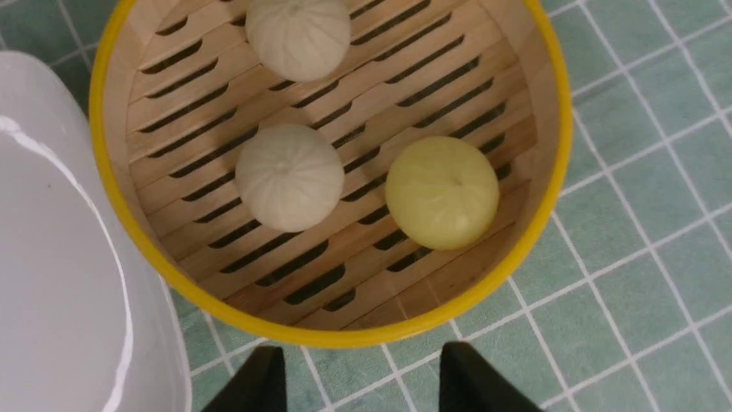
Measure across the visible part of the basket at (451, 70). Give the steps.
Physical span ≈ 21.4 cm
Opposite edges: (100, 173), (563, 173)
Apparent span = 563 - 100 = 463 px
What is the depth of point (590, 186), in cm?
34.1
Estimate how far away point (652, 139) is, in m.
0.35
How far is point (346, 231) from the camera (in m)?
0.30
